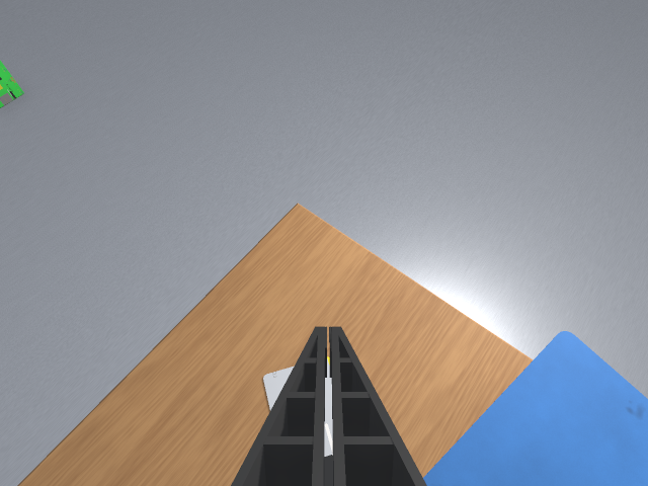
1. The spot at (604, 73) is how far from the camera?
about 1.59m
2. distance from camera to the spot at (546, 481)?
about 0.30m
3. Range to the spot at (34, 435)?
about 0.95m
4. Seen from the camera, which is farther off, the spot at (389, 16) or the spot at (510, 149)?
the spot at (389, 16)
5. The spot at (558, 1) is how far from the camera?
about 1.80m
